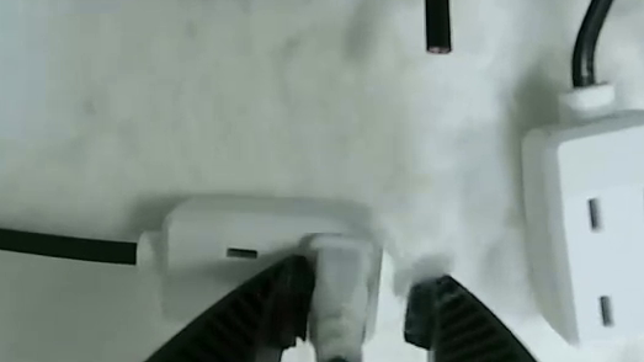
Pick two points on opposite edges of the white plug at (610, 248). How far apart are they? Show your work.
Real span ≈ 4.9 cm
Edge pixels: (589, 88), (622, 336)
Span in the image = √((622 - 589)² + (336 - 88)²) = 250 px
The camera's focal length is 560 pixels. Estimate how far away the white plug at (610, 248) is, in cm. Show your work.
Depth = focal length × real span / span in the image = 560 × 4.9 / 250 = 11.0 cm
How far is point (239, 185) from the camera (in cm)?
11.7
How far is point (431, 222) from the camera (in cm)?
11.9
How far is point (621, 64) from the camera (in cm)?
10.8
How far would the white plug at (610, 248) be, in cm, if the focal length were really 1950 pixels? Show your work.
Depth = focal length × real span / span in the image = 1950 × 4.9 / 250 = 38.2 cm
